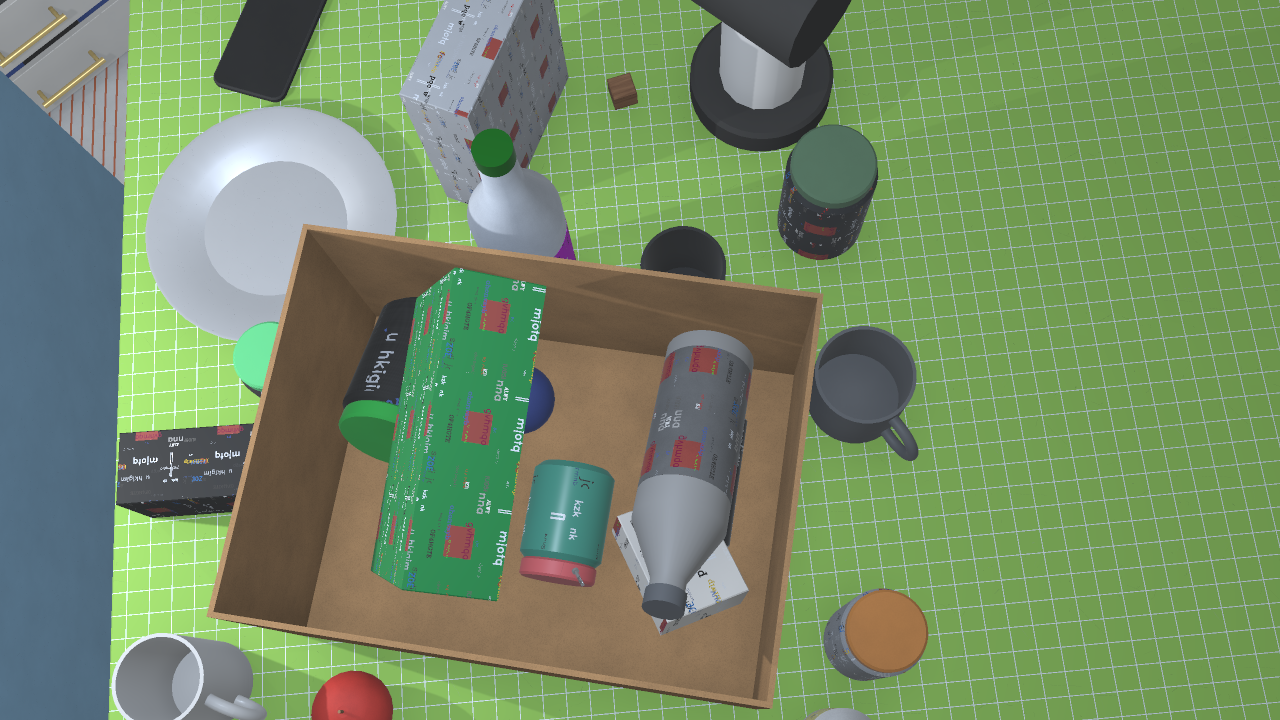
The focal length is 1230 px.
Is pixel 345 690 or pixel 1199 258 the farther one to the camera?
pixel 1199 258

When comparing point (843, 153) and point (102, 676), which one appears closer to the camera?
point (843, 153)

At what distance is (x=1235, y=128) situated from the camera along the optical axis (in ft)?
3.860

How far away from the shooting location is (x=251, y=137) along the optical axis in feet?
3.941

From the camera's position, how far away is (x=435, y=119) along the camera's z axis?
101.2 cm

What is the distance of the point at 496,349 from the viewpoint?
0.807 m

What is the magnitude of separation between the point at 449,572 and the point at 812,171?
470 mm

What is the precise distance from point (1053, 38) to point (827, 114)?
0.777ft

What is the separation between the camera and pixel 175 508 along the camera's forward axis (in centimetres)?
107.7

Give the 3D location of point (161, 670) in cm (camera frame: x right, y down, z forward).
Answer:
(-40.5, 26.3, 104.4)

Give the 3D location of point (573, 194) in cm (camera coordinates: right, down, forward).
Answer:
(-6.4, -15.9, 118.5)

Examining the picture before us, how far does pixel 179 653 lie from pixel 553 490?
0.353 m

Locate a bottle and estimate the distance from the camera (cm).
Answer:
(690,463), 88.4 cm

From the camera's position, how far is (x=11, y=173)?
1515 mm

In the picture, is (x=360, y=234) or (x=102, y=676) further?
(x=102, y=676)

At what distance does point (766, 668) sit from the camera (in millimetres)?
900

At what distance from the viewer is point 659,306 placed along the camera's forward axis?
994mm

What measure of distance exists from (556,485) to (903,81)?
52.7 cm
